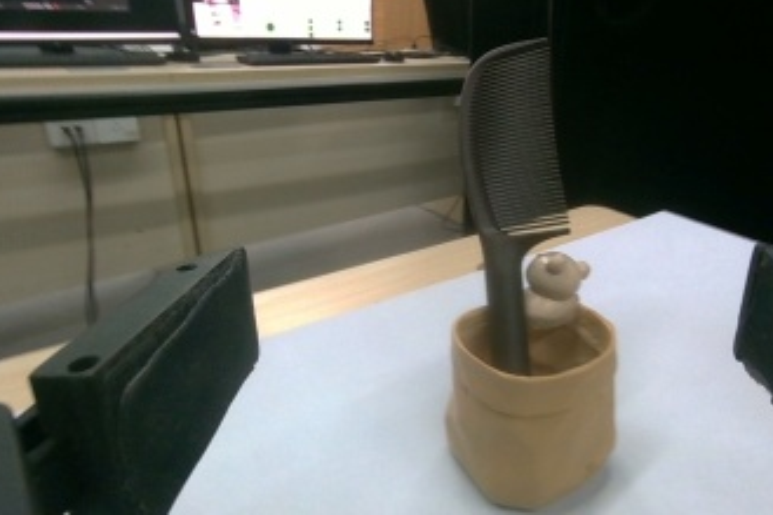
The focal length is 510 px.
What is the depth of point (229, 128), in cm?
131.5
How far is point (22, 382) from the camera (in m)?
0.326
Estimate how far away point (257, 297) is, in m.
0.435
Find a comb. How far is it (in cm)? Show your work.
Position in the image: (515, 196)
Opposite edges: (470, 214), (565, 203)
Apparent size = √((565 - 470)² + (214 - 203)²) = 96 px
Physical size ≈ 4.8 cm
Depth = focal length · physical size / apparent size = 510 · 4.8 / 96 = 25.5 cm
